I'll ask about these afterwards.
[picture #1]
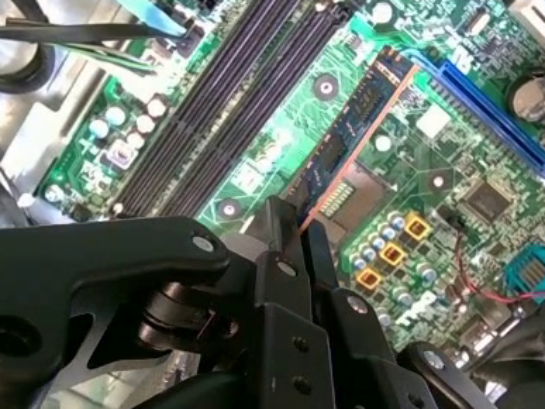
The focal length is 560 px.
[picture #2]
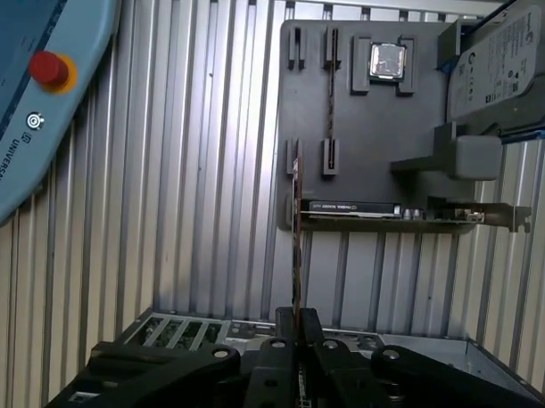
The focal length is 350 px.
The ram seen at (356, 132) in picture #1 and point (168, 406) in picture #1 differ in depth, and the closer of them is point (168, 406) in picture #1.
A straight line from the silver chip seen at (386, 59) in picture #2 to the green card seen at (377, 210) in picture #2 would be 6 in long.
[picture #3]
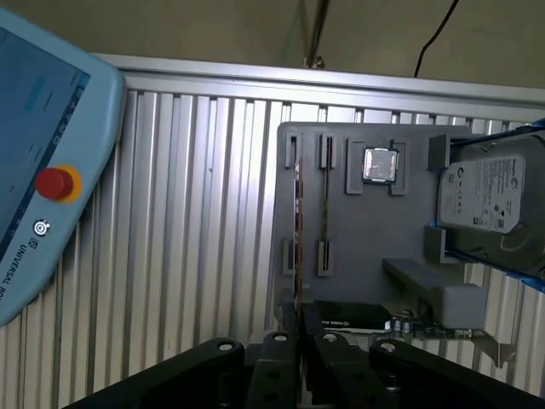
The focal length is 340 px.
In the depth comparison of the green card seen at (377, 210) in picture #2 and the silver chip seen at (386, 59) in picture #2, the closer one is the green card.
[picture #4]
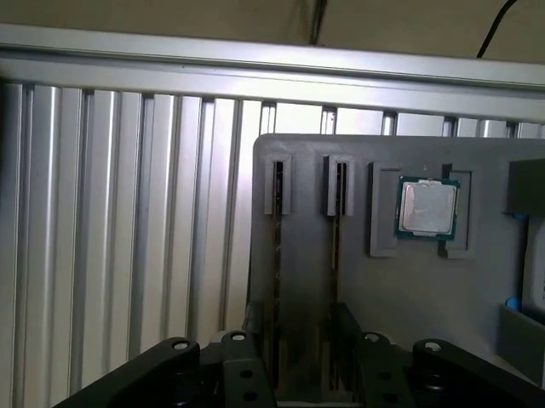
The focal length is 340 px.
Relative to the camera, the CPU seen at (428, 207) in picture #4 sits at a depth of 8 in.
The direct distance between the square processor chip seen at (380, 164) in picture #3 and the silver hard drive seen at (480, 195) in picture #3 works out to 4 in.
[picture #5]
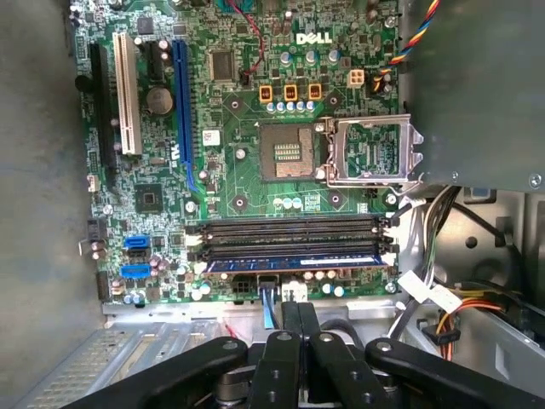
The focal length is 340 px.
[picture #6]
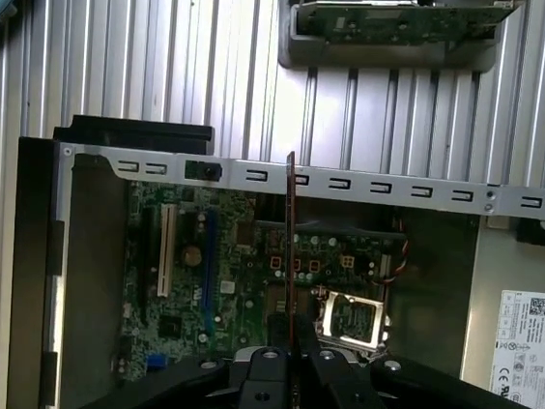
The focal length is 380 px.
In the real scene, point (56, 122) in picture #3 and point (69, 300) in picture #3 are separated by 8 in, point to point.
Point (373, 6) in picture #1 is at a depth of 10 in.
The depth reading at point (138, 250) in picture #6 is 14 in.
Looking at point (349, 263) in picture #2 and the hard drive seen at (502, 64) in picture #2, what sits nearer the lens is the hard drive seen at (502, 64) in picture #2.
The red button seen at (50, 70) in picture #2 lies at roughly 12 in from the camera.
